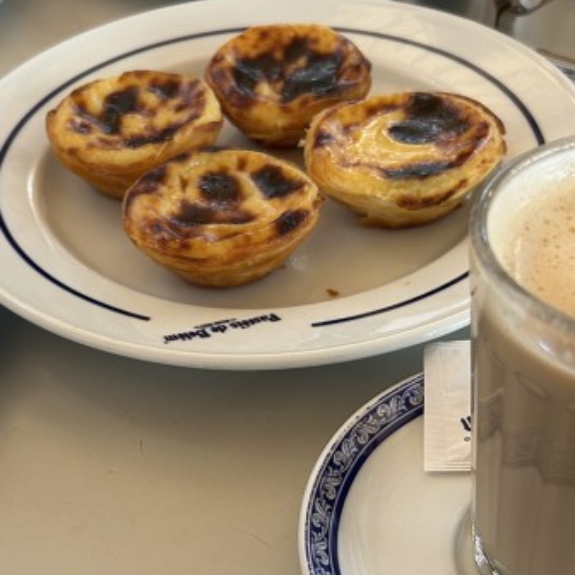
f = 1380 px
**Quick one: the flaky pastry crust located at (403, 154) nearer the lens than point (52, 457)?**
no

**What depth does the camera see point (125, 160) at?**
46.9 centimeters from the camera.

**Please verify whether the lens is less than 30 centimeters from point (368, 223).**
no

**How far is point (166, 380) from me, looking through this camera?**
Around 41.1 centimeters.

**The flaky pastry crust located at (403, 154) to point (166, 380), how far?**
About 12.1 centimeters.

